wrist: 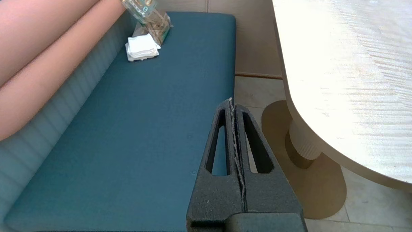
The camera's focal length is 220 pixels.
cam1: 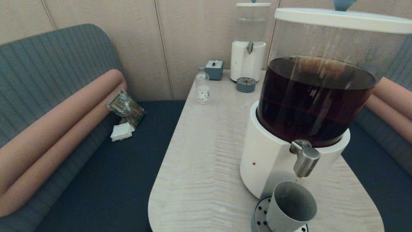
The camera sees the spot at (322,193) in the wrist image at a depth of 90.9 cm.
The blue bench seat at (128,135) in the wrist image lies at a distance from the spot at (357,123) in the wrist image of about 52.9 cm.
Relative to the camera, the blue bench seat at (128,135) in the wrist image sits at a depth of 61.4 cm.
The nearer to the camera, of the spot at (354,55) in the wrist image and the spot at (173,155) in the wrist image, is the spot at (354,55) in the wrist image.
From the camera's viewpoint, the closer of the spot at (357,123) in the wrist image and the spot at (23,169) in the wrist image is the spot at (357,123) in the wrist image.
